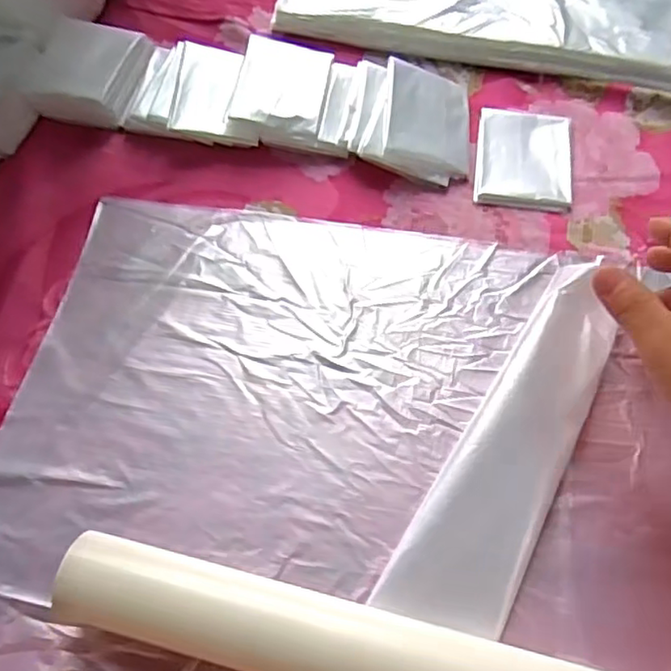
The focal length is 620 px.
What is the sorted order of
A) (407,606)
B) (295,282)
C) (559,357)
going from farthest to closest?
(295,282), (559,357), (407,606)

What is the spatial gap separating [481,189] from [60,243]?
11.28 inches

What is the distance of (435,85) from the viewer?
1.487 feet

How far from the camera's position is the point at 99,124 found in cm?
46.2

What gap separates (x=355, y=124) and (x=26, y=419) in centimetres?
28.8

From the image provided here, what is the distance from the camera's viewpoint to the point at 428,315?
0.379 m

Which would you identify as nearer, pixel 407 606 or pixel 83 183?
pixel 407 606

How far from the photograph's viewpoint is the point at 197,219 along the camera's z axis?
1.380 feet

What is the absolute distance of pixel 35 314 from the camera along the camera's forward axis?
0.390m

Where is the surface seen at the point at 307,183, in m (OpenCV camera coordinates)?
(-0.020, -0.107, 0.436)

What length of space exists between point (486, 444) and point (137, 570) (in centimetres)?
18.1

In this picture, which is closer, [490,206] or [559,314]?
[559,314]

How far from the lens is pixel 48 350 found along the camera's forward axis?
1.241 ft

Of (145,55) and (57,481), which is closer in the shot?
(57,481)

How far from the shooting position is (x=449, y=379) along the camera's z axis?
1.181 feet

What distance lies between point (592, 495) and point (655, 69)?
0.330 m

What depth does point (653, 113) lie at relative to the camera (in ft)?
1.480

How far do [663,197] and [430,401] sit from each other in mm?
221

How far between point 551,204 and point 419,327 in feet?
0.435

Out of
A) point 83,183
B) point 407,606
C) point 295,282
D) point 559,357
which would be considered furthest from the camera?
point 83,183

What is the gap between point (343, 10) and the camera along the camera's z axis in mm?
504

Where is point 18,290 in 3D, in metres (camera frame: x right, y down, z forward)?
(-0.203, -0.029, 0.398)

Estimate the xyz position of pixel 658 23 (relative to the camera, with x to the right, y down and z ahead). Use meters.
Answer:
(0.251, -0.243, 0.482)
